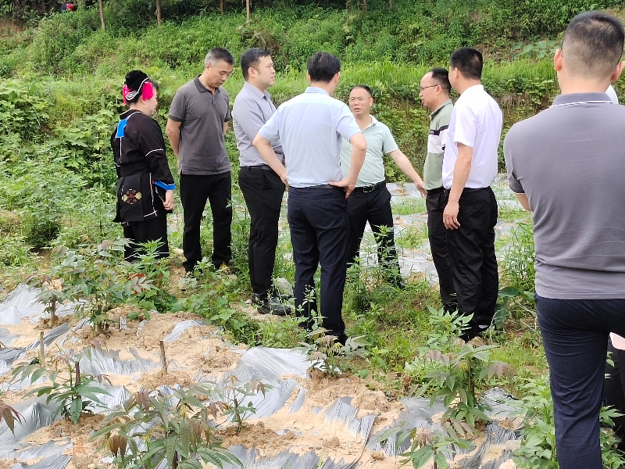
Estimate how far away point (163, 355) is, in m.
3.40
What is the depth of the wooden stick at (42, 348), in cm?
343.0
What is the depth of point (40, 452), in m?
2.84
